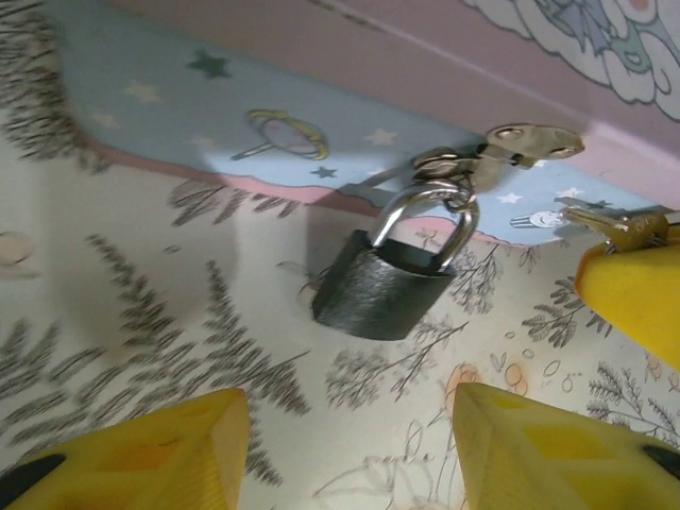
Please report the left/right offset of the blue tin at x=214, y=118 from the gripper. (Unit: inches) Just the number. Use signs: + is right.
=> -1
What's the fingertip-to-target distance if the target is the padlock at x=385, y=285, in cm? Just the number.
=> 3
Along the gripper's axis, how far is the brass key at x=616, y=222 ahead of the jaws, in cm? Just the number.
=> 5
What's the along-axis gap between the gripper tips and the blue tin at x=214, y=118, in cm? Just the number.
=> 2
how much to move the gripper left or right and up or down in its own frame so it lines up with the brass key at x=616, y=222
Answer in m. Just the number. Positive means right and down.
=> [0.08, -0.03]
